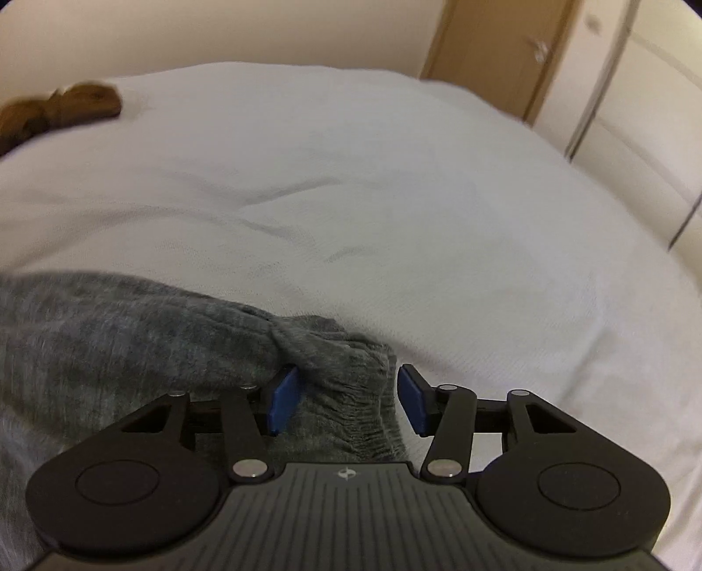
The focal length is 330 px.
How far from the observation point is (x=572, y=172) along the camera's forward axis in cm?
59.6

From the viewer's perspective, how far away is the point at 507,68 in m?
1.384

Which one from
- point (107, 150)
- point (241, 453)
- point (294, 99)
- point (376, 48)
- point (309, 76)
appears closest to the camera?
point (241, 453)

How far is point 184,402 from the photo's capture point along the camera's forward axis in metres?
0.080

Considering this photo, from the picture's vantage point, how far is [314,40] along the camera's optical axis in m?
1.304

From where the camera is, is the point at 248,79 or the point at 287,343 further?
the point at 248,79

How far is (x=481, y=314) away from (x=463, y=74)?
210.7 cm

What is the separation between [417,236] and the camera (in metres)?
0.258

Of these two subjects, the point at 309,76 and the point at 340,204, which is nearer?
the point at 340,204

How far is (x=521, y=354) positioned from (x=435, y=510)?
0.627 feet

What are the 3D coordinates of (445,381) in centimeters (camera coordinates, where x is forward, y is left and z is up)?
(18.1, -5.5, -4.6)

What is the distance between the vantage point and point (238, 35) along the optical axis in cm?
107.5

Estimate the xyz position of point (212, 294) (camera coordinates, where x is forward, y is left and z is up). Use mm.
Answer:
(176, 79, 4)

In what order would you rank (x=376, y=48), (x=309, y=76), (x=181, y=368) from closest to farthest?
(x=181, y=368), (x=309, y=76), (x=376, y=48)

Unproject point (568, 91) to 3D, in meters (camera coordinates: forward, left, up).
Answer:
(1.187, -1.170, 1.125)

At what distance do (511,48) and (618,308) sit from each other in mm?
1896

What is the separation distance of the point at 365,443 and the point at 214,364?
65mm

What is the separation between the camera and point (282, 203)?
9.63 inches

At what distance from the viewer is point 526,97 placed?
1.392m

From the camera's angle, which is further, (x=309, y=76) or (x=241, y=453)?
(x=309, y=76)

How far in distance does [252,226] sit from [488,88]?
202.2 cm

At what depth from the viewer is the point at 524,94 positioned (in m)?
1.390

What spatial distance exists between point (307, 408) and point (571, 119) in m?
1.945
